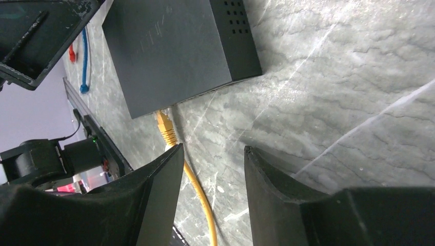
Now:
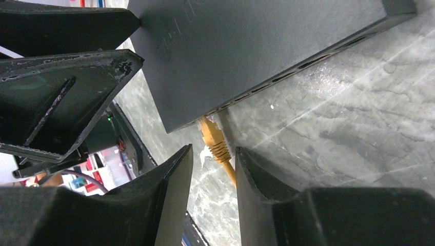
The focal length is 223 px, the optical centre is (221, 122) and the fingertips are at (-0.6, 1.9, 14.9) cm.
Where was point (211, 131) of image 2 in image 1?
[163, 121]
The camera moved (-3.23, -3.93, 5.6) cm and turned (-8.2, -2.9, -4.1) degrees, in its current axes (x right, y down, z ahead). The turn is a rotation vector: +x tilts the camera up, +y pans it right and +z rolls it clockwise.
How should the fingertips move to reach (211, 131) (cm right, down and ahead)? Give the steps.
In image 1: (163, 121)
Lens distortion: small
Without the rotation = (163, 121) rotated by (8.2, 2.9, 4.1) degrees = (176, 85)
Parallax in y = 85 - 131 = -46 px
Pixels from centre = 85 - 122 = -37 px
Depth = (focal length · move down - pixels from centre · move ahead) / parallax = (223 · (-3.93) - (-37) · 5.6) / (-46) = (-876.39 - (-207.2)) / (-46) = -669.19 / (-46) = 14.5 cm
Right of the camera = (x - centre x) · depth / focal length = (211 - 221) · 14.5 / 223 = -0.7 cm
Down from the camera = (y - centre y) · depth / focal length = (131 - 122) · 14.5 / 223 = 0.6 cm
From the fingertips = (right, down, depth) - fingertips = (-0.7, 0.6, 14.5) - (-0.6, 1.9, 14.9) = (-0.1, -1.3, -0.4) cm
Would closing now pinch that exact spot? maybe
